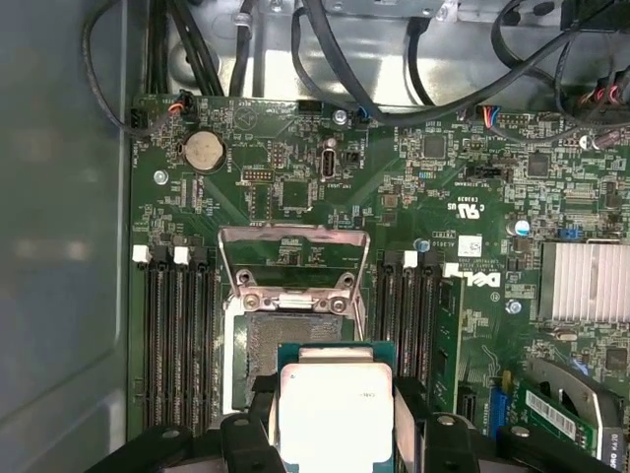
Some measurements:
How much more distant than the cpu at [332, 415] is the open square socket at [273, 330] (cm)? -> 6.9 cm
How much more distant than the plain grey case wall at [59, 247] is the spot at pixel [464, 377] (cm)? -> 6.3 cm
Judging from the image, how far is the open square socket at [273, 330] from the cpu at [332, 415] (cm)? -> 7.7 cm
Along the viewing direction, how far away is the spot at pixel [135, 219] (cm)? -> 21.2 cm
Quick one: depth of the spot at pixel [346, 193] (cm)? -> 21.4 cm
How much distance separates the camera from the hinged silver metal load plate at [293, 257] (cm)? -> 21.5 cm
